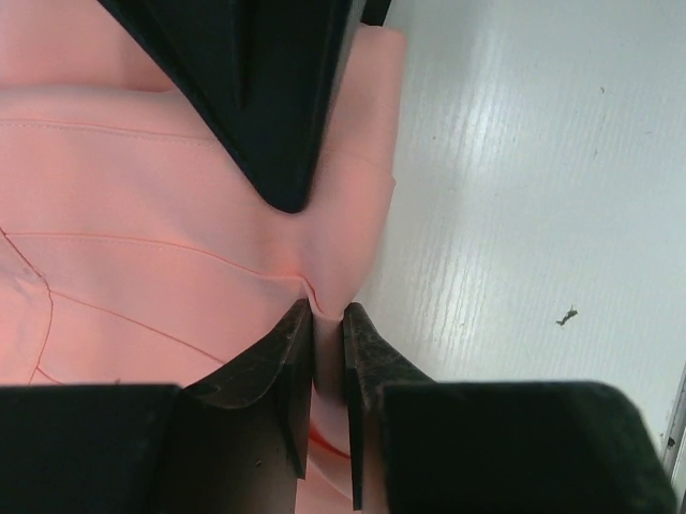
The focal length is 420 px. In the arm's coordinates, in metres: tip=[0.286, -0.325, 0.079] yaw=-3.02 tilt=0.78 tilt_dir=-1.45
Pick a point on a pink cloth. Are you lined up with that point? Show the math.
Pink cloth: pixel (148, 267)
Going straight down, the gripper lands at: (332, 295)
Gap right in the picture ~ -0.082 m
Gap up in the picture ~ 0.011 m
Picture right, in the arm's axes = (cos(yaw), sin(yaw)) = (cos(-3.02), sin(-3.02)) = (-0.993, -0.121)
Picture up, in the arm's axes = (-sin(yaw), cos(yaw)) = (0.121, -0.993)
Move = gap right * picture right + gap up * picture up = -0.082 * (-0.993, -0.121) + 0.011 * (0.121, -0.993) = (0.083, -0.001) m
New position = tip + move = (0.286, -0.325) + (0.083, -0.001) = (0.369, -0.326) m
Length of the move = sqrt(0.083**2 + (-0.001)**2) = 0.083 m
Lined up (within 0.02 m)? 0.083 >= 0.02, so no
